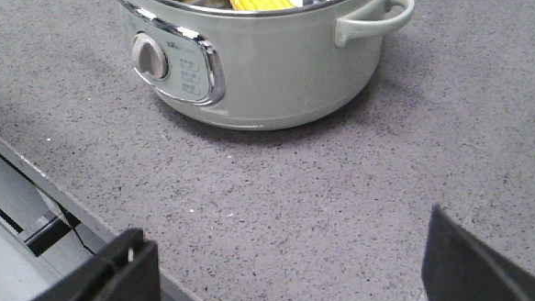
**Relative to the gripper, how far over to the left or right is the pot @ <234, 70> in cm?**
left: 4.0

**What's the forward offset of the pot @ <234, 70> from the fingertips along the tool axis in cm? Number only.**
24.6

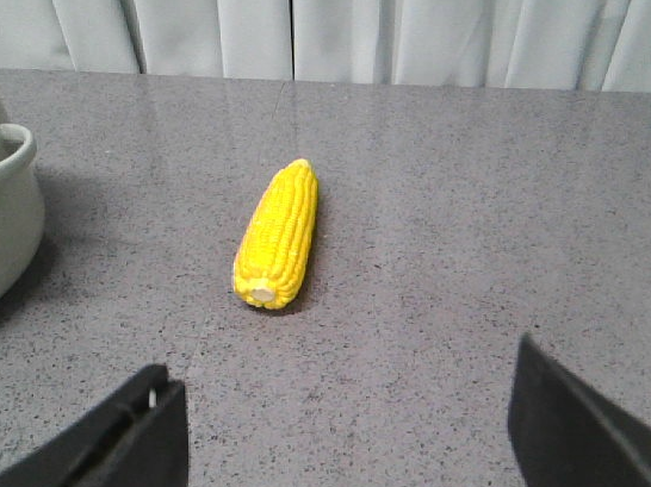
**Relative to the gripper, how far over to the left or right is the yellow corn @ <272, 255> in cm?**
left: 4.8

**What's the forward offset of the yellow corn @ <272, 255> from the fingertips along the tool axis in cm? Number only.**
28.0

